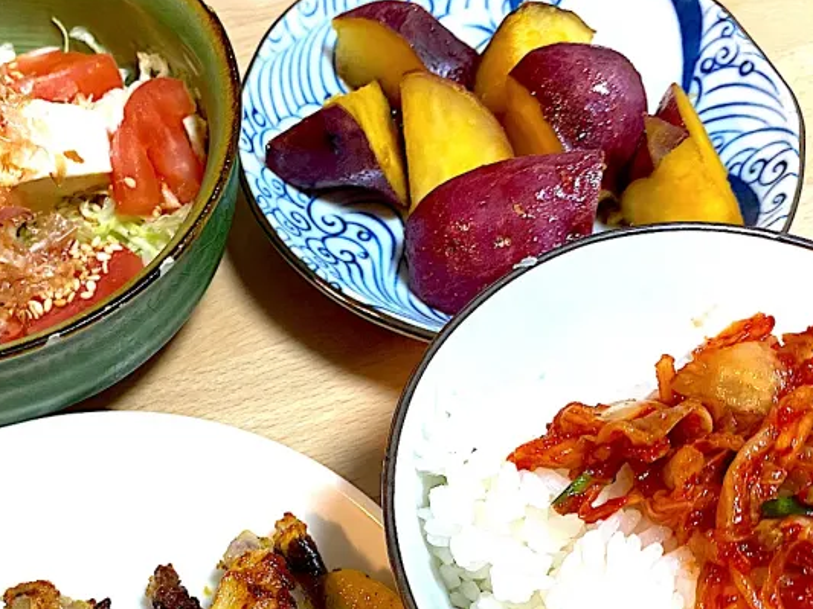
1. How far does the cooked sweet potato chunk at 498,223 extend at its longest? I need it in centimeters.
5.7 centimeters
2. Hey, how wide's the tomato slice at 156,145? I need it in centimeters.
2.1 centimeters
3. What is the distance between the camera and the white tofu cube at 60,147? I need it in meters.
0.388 meters
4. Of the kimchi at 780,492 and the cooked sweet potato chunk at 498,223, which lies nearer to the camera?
the kimchi
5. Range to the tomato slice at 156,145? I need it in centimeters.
38.8 centimeters
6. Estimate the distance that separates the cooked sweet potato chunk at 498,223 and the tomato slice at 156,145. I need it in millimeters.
93 millimeters
